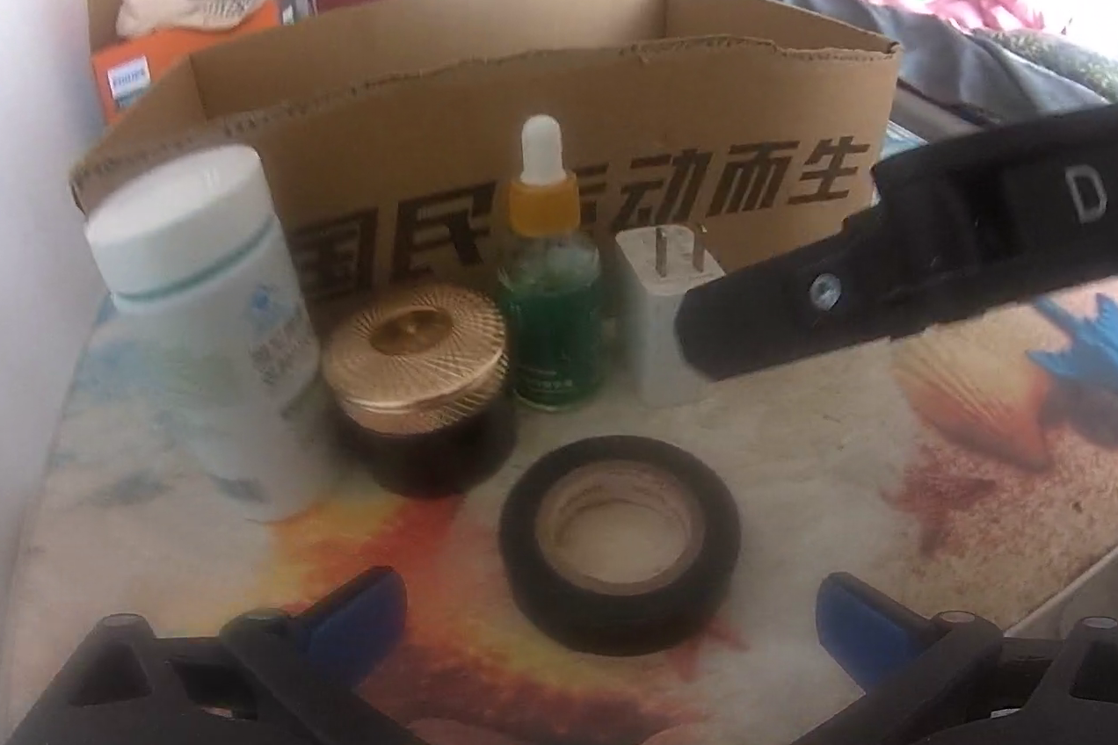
Q1. Who's farther from the camera here, the white bottle at (x=206, y=300) or the green dropper bottle at (x=550, y=300)?
A1. The green dropper bottle.

Q2. Planning a pinch grasp: is the gold-lidded black jar at (x=421, y=388) narrower than the 2 cm finger gap?
A2. Nope.

Q3. I need the actual distance from the green dropper bottle at (x=550, y=300) to the black tape roll at (x=619, y=546), not the on-screen one.
A3. 7.1 cm.

Q4. What's the 3D distance the open cardboard box at (x=610, y=133) to the white bottle at (x=206, y=300)?
A4. 12.7 cm.

Q5. Tell me how far into the scene the open cardboard box at (x=610, y=133) sits, measured from the camera.
A5. 19.0 cm.

